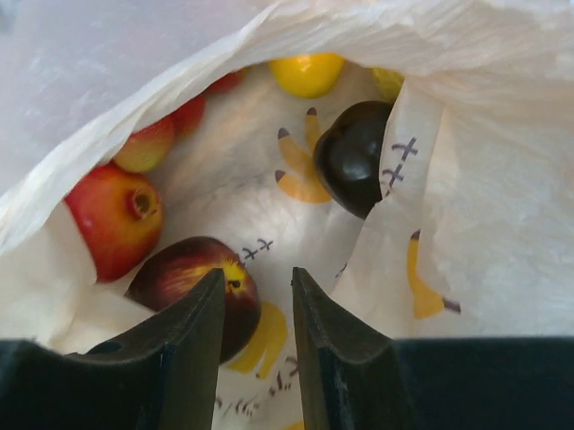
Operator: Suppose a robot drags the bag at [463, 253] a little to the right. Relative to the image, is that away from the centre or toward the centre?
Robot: Away from the centre.
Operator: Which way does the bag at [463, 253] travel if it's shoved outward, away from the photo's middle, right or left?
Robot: Right.
